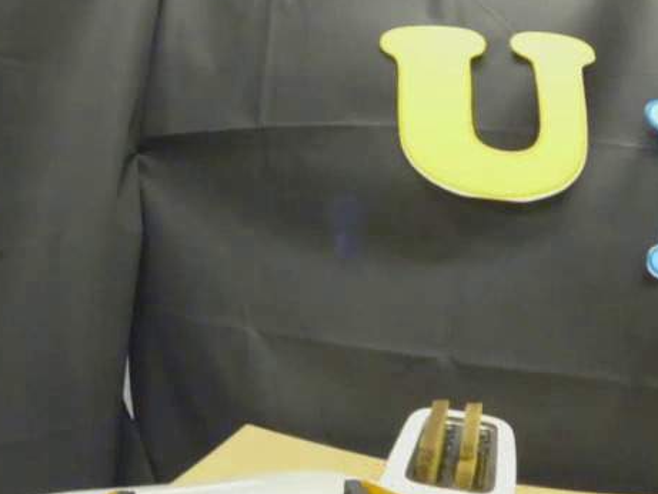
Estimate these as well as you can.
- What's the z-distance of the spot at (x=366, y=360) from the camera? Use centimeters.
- 63.5 cm
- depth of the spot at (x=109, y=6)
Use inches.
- 25.3 in
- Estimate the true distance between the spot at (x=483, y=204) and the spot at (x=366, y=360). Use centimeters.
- 29.4 cm
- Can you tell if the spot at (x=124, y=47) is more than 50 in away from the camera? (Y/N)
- N
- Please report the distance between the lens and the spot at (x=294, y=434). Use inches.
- 26.3 in
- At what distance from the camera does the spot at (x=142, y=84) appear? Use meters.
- 0.735 m
